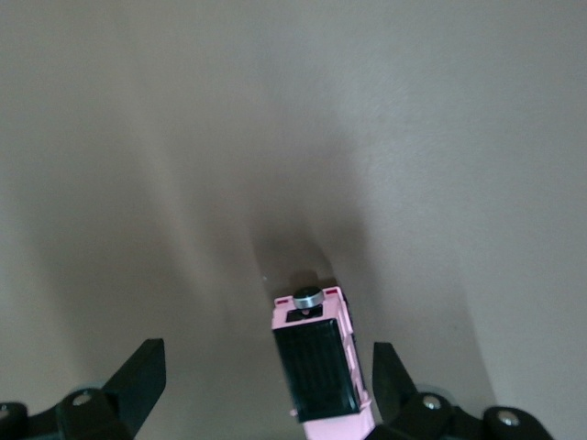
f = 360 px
What is the direct line distance between the spot at pixel x=382, y=220 and the spot at pixel x=463, y=41? [mm]
around 128 mm

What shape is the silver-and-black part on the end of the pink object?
It is round, like a short disc.

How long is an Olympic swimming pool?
An Olympic swimming pool is 50 metres long.

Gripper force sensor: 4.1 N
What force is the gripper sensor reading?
4.1 N

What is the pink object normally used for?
Playing with

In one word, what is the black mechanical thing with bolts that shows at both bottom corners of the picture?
Gripper

Has the pink jeep toy at x=320, y=366 got more than 300 mm of space between it and the camera? Return a boolean.
false

Roughly how far is the spot at pixel x=362, y=151 from the pink jeep toy at x=320, y=366 in the actual scene? [mm]
around 144 mm

